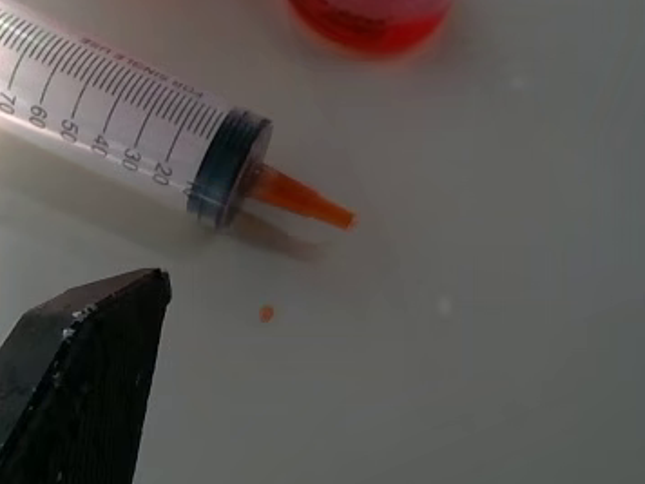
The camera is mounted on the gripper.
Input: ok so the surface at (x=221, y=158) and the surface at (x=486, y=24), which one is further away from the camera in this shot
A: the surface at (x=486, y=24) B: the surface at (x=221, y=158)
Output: A
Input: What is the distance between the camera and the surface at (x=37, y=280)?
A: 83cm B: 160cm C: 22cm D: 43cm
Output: C
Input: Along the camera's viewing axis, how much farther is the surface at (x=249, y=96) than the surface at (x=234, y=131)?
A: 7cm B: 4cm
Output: B
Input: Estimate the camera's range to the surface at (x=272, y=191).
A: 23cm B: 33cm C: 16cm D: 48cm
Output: A
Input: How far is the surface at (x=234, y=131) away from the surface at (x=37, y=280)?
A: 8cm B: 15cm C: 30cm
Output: A
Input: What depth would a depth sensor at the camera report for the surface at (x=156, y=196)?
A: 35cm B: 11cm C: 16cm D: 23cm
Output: D
